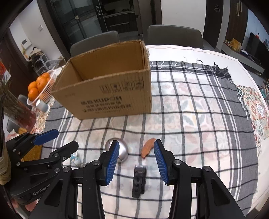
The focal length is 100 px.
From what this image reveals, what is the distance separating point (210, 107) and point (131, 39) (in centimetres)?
267.2

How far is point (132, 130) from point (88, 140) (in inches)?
5.23

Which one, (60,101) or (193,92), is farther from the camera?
(193,92)

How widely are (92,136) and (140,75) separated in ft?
0.714

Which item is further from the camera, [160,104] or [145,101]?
[160,104]

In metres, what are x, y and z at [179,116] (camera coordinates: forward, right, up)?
(0.271, 0.119, -0.002)

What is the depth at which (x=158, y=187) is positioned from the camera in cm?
19.7

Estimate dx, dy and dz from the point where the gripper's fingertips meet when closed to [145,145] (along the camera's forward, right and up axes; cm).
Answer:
(10.9, 2.2, -3.4)

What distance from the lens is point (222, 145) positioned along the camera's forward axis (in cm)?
21.0

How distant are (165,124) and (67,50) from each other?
1.908 metres

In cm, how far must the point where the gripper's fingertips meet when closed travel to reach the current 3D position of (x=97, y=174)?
6.9

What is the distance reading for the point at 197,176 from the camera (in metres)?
0.063

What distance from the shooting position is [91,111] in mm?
262

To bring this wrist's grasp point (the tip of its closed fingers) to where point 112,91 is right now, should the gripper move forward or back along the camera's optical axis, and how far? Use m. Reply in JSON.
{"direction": "forward", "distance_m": 0.066}

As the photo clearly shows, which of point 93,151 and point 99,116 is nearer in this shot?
point 93,151

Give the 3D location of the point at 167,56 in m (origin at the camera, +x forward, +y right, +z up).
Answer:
(0.412, 0.147, 0.275)

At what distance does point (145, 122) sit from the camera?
27.8 cm

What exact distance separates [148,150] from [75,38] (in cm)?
180.9

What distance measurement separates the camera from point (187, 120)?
262 millimetres

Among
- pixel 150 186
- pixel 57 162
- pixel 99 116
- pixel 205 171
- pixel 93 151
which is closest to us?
pixel 205 171

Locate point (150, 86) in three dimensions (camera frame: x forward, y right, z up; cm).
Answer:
(19.1, 2.7, 5.6)

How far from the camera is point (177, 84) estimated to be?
32.4 cm

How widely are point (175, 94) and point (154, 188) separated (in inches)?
10.74

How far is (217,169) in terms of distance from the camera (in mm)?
184

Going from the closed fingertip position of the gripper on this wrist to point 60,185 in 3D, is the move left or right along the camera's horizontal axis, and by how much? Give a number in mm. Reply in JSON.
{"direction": "left", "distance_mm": 60}

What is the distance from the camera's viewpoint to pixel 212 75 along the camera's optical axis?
1.082 feet

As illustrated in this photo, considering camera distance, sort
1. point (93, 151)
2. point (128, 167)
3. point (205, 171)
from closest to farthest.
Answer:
point (205, 171)
point (128, 167)
point (93, 151)
